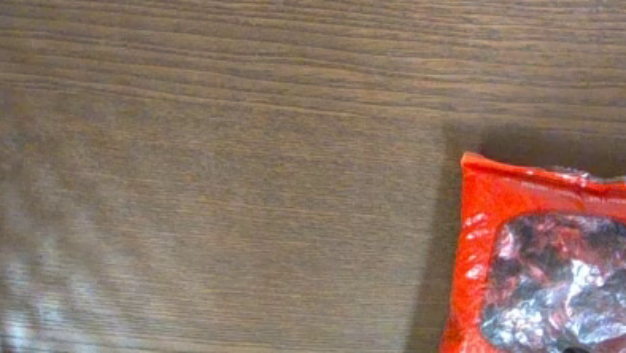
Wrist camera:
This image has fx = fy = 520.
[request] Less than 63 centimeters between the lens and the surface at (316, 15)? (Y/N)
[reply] Y
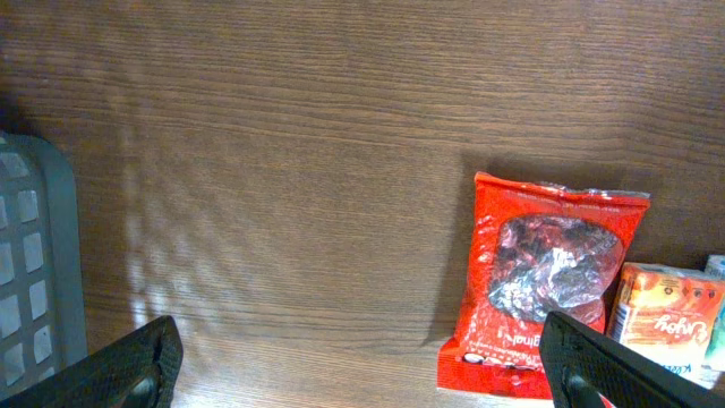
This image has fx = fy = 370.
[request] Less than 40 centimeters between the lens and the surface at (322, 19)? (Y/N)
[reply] Y
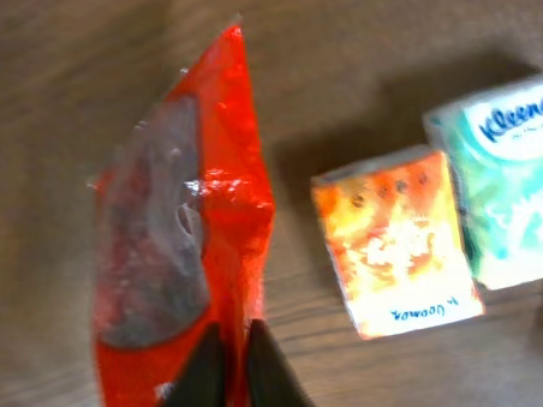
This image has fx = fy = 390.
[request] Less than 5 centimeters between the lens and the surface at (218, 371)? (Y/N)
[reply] N
